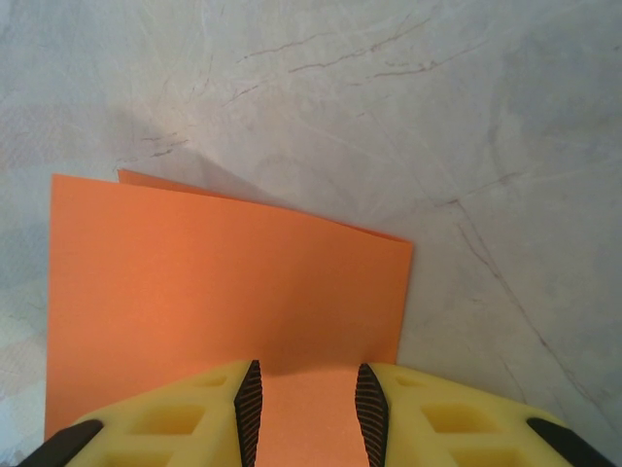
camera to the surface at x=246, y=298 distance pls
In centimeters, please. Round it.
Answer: Around 10 centimeters.
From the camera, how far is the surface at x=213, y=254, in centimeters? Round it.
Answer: The depth is 10 centimeters.
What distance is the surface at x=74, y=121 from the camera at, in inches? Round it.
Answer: The camera is 5 inches from the surface at x=74, y=121.
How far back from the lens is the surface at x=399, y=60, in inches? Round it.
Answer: Roughly 3 inches.
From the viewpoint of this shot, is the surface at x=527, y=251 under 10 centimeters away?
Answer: yes
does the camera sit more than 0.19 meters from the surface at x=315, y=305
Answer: no
